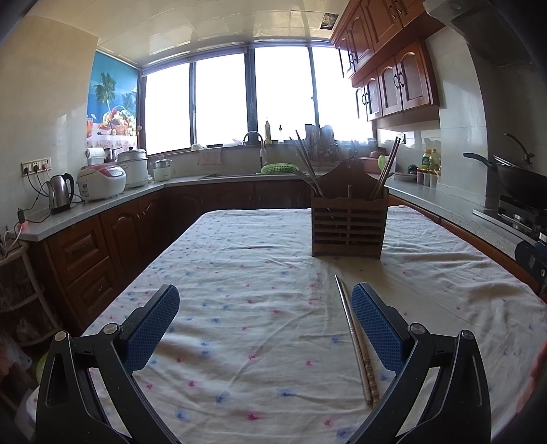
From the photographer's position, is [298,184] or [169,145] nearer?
[298,184]

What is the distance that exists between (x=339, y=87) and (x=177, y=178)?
75.47 inches

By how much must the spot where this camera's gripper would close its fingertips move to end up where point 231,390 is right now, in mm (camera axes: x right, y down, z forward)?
(-28, 115, 14)

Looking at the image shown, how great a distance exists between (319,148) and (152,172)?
64.59 inches

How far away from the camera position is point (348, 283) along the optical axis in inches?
11.78

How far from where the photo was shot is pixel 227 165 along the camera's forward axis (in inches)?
76.38

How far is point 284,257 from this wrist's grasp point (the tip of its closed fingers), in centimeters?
27.6

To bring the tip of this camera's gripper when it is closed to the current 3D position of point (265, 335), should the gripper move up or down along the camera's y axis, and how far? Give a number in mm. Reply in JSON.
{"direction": "down", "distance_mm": 91}

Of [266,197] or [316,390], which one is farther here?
[266,197]

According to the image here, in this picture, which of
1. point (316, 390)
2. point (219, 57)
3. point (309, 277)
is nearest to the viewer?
point (316, 390)

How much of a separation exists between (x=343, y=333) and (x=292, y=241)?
28.0 centimetres

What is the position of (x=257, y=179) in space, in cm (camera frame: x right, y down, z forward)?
(-3.7, -31.1, 144.3)

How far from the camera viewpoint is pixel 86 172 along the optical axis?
0.906 metres

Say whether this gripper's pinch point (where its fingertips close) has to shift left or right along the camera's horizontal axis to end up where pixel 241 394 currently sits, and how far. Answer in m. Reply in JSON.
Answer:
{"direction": "left", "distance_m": 0.019}

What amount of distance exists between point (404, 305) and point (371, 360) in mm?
114

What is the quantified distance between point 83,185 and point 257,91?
183.0cm

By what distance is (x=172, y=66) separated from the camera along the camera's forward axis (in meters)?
1.774

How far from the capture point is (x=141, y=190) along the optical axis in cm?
127.4

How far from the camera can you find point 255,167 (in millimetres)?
1918

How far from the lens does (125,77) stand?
151.2 centimetres

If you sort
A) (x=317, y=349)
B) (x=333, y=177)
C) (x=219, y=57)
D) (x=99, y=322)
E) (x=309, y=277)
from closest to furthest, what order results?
(x=317, y=349) → (x=99, y=322) → (x=309, y=277) → (x=333, y=177) → (x=219, y=57)

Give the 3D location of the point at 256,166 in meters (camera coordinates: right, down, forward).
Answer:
(-0.062, -0.537, 1.913)

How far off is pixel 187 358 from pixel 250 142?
194.5cm

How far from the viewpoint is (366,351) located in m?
0.172

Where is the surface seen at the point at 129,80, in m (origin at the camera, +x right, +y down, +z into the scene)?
(-1.511, -1.626, 1.602)

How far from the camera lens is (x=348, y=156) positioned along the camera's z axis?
5.533 feet
